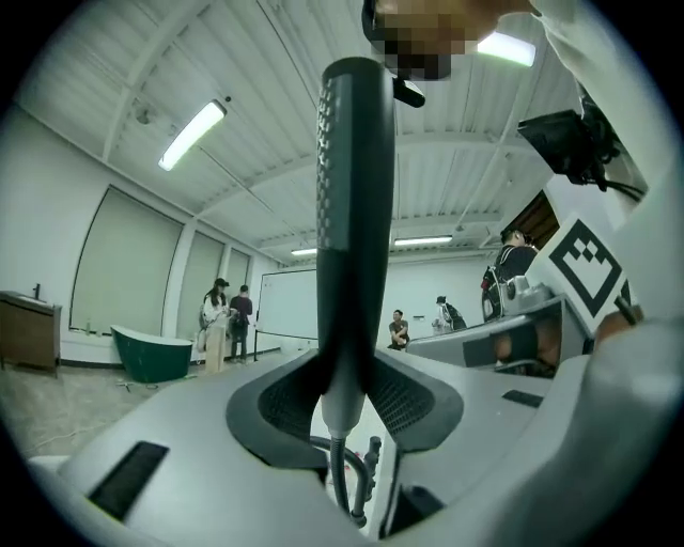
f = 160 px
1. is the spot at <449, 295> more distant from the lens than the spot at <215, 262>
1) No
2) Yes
2
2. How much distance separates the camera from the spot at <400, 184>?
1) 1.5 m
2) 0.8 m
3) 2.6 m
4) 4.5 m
3
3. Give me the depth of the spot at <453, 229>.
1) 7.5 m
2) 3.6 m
2
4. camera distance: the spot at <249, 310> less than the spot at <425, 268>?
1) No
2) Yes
2
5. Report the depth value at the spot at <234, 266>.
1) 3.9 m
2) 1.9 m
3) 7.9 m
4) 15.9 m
1
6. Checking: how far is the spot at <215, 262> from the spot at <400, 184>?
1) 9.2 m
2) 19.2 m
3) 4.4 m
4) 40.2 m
3
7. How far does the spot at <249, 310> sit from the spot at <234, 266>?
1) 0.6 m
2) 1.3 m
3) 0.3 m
2
